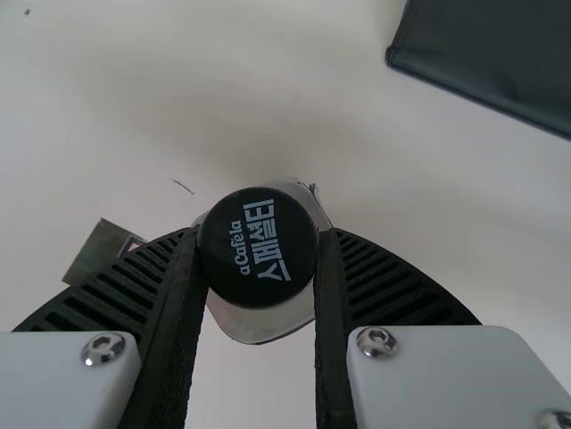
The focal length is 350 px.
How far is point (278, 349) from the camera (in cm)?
27.1
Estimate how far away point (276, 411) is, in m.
0.260
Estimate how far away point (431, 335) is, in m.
0.066
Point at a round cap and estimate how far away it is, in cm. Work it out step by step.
Position in the image: (259, 234)
Opposite edges: (198, 248), (317, 248)
Size in pixels = 317 - 198 = 119 px
Real size ≈ 3.7 cm
Depth = focal length · real size / size in pixels = 350 · 3.7 / 119 = 10.9 cm
